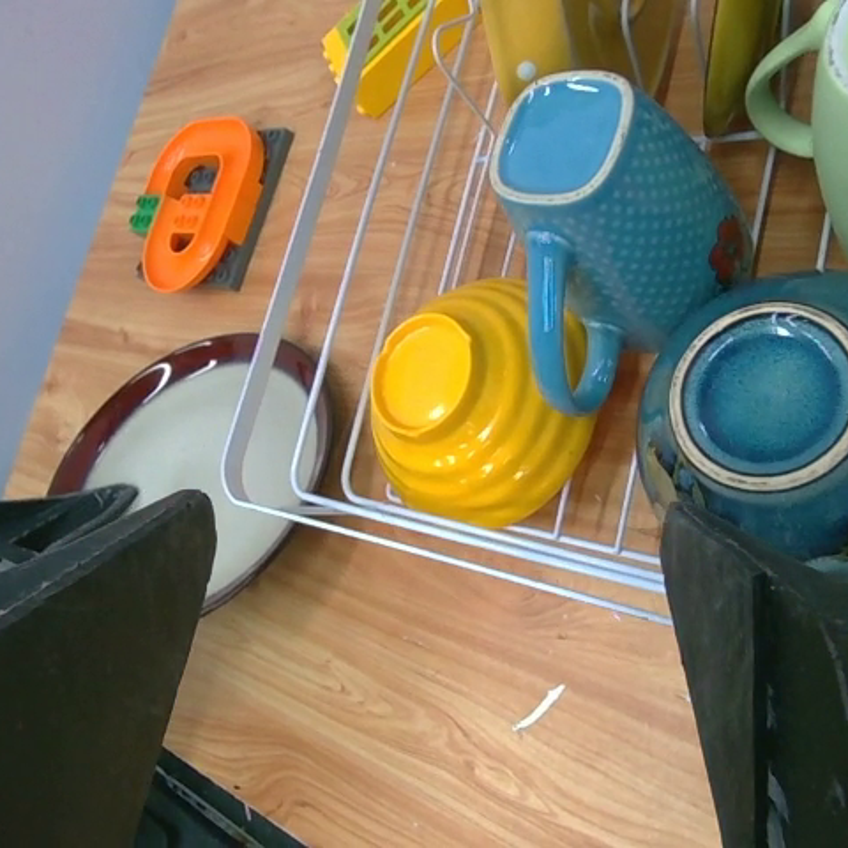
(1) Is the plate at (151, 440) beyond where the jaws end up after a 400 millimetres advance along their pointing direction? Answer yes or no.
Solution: no
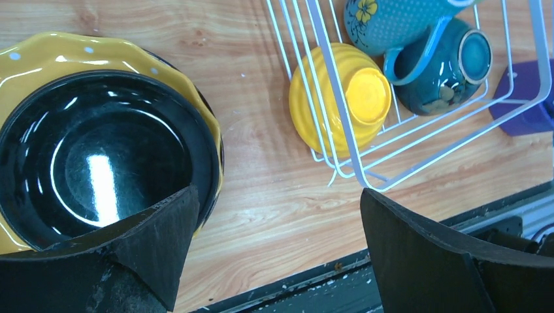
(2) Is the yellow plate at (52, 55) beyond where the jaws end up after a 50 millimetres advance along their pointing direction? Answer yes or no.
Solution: yes
